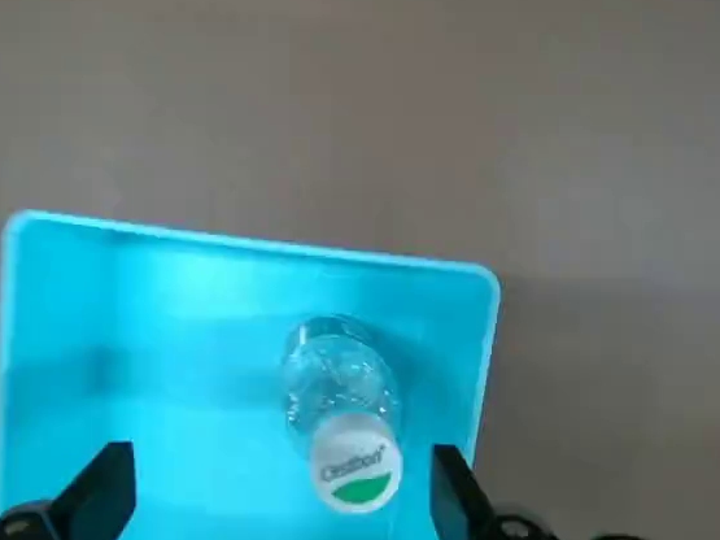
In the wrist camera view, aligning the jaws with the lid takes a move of 2.3 cm right and 0.9 cm down.
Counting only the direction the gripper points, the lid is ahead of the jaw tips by 1.5 cm.
